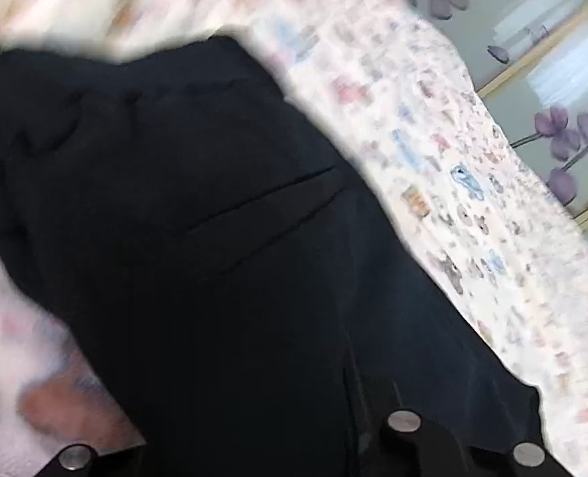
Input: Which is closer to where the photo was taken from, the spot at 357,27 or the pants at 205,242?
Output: the pants at 205,242
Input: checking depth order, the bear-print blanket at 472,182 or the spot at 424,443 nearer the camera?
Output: the spot at 424,443
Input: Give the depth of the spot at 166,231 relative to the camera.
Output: about 11.9 cm
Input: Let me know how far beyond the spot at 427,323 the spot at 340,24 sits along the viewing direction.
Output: about 24.9 cm
